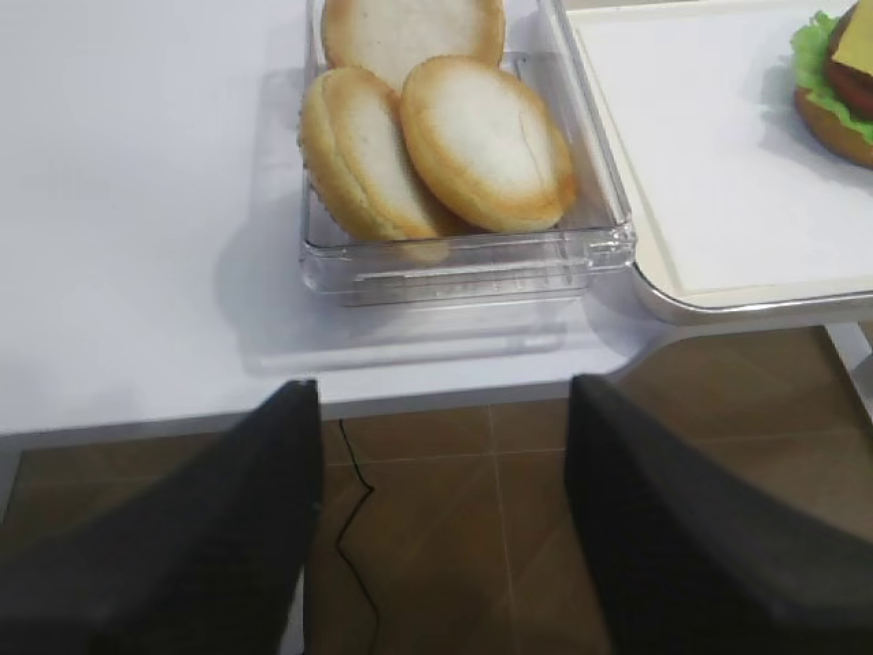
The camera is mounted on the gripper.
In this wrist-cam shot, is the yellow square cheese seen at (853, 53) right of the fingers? Yes
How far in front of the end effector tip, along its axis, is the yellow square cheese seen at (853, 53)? ~249 mm
